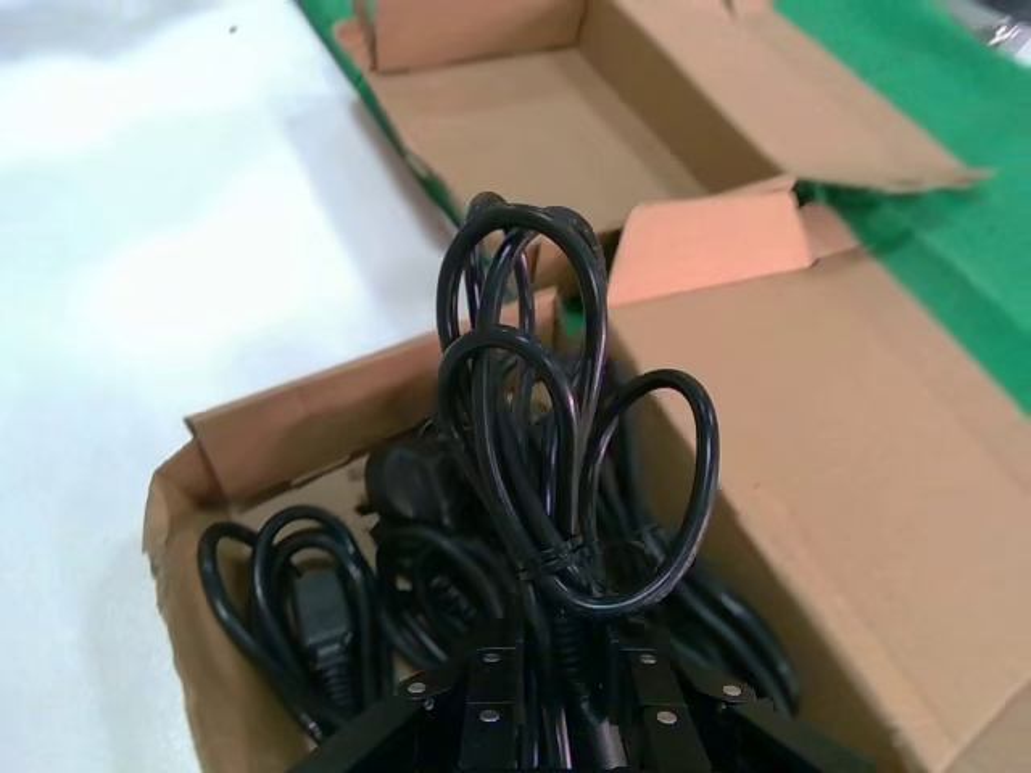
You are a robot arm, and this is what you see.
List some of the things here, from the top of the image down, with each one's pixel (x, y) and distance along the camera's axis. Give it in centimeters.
brown cardboard box: [601, 110]; 47.5 cm
brown cardboard box: [875, 501]; 30.2 cm

